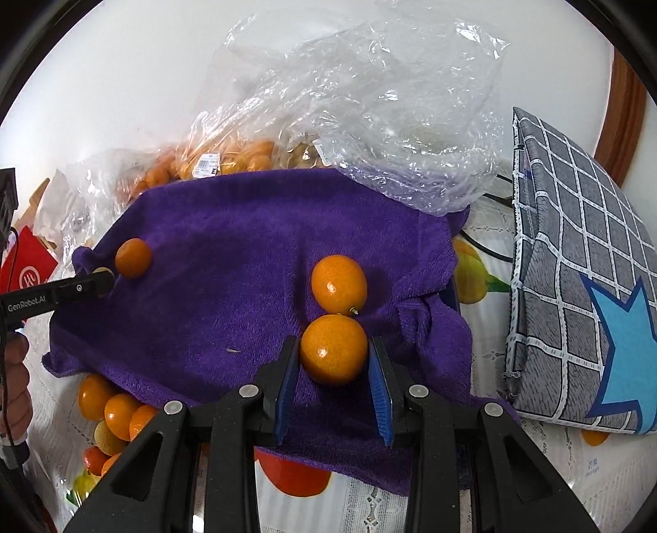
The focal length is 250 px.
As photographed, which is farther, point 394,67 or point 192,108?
point 192,108

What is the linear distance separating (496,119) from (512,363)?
0.18 m

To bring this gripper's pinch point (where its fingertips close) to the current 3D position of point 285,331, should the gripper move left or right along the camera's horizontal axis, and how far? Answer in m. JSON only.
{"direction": "left", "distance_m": 0.030}

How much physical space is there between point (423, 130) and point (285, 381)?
0.711 feet

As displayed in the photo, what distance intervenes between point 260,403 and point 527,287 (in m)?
0.17

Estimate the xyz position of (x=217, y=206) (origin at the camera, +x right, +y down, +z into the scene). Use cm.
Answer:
(-12.1, -7.6, 23.8)

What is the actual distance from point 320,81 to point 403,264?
0.24 metres

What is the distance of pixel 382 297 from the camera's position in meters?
0.15

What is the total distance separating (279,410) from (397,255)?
0.444ft

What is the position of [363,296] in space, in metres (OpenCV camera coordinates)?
(0.016, 0.009, 0.137)

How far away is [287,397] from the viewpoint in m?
0.08

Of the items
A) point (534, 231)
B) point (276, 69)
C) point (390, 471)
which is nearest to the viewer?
point (390, 471)

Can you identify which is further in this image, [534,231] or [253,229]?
[253,229]

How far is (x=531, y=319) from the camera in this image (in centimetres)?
11.5

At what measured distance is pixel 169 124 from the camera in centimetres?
32.2

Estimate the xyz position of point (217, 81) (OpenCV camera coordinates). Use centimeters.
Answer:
(-17.4, -29.8, 26.3)

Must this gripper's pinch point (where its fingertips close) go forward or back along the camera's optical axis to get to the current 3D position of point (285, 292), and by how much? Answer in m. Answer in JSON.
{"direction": "forward", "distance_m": 0.035}

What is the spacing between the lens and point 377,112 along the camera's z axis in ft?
0.67

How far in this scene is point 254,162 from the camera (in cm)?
27.5

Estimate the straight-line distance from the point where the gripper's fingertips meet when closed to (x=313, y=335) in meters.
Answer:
0.02

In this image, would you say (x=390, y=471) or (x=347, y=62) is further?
(x=347, y=62)

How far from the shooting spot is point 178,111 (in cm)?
30.4

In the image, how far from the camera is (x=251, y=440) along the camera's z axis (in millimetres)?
61

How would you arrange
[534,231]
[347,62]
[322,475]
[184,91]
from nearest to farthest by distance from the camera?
[322,475] < [534,231] < [347,62] < [184,91]

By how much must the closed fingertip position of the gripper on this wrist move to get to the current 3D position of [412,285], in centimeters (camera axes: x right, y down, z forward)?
(4.4, -3.3, 1.1)

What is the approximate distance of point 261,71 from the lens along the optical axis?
0.25 m

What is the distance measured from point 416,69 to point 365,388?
0.774ft
